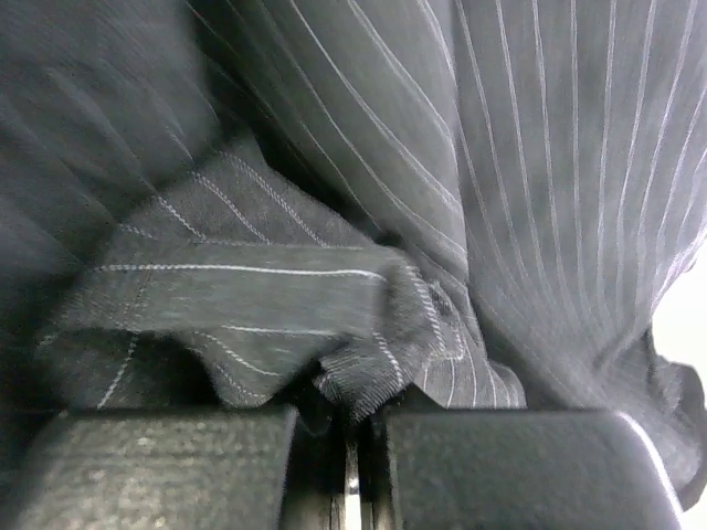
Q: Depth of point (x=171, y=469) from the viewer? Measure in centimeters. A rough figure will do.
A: 3 centimeters
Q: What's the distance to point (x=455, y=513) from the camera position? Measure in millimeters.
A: 32 millimeters
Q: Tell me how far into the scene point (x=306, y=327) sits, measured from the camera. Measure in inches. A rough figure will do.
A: 3 inches
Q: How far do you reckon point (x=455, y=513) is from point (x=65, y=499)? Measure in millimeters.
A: 28 millimeters
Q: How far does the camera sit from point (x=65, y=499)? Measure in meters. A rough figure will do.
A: 0.03 meters
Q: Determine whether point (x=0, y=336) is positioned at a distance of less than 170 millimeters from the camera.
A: Yes
